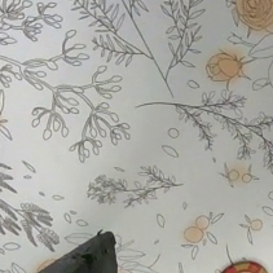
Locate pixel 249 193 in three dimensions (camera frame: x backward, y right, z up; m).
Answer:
(-0.317, 0.072, -0.036)

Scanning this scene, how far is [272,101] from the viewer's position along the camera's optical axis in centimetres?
30.1

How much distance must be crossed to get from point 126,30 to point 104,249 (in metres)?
0.168

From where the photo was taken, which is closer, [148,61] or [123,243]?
[148,61]

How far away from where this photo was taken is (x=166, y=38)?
0.935ft

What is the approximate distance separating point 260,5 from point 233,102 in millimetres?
57

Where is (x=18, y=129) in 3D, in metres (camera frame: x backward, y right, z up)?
(-0.292, -0.062, 0.003)

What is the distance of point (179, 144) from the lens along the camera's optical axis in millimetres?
303

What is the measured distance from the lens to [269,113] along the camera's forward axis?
30.3 centimetres

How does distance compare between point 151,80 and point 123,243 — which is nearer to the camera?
point 151,80

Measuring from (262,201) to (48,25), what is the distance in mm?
164

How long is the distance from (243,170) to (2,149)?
0.460 ft

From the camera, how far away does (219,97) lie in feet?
0.976

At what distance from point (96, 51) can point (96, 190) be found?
0.264 ft

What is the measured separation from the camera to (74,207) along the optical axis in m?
0.308

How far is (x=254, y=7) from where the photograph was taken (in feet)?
0.934

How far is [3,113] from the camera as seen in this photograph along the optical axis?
0.288 meters

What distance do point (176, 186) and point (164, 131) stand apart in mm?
36

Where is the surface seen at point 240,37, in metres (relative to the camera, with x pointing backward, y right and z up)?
(-0.289, 0.059, 0.057)

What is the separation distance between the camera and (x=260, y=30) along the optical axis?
28.8cm

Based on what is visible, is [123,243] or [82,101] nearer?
[82,101]
